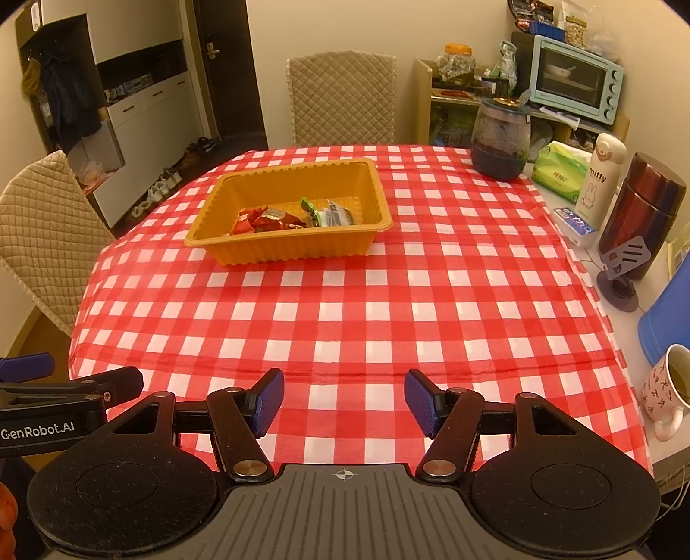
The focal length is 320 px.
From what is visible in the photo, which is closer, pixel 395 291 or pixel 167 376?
pixel 167 376

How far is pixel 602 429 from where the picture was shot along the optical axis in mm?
246

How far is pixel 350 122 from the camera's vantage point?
118.6 cm

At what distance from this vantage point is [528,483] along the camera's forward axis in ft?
0.156

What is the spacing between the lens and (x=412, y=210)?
51.9 centimetres

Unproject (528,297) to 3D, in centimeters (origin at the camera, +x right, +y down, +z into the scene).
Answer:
(24.3, -0.1, 37.9)

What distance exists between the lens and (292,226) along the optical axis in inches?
18.66

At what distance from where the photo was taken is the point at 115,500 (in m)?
0.038

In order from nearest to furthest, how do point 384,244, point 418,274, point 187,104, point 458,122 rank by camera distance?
1. point 418,274
2. point 384,244
3. point 458,122
4. point 187,104

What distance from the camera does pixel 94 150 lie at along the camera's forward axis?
165.6cm

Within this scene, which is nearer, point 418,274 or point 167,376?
point 167,376

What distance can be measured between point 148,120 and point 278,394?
9.285 ft

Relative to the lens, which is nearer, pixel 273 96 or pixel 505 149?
pixel 505 149

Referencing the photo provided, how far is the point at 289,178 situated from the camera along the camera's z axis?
531mm

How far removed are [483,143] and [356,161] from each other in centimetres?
27.6

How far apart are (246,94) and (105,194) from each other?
1.774m

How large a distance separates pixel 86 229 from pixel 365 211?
972 mm

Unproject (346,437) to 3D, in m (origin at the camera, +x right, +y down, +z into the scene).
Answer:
(0.002, 0.129, 0.280)

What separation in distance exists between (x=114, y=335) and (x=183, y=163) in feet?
8.936

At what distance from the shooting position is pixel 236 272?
17.35 inches

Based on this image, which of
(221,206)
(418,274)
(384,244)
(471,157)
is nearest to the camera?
(418,274)

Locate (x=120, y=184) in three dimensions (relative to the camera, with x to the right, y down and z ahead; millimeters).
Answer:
(-1636, -834, 1836)

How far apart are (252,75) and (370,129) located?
86.96 inches
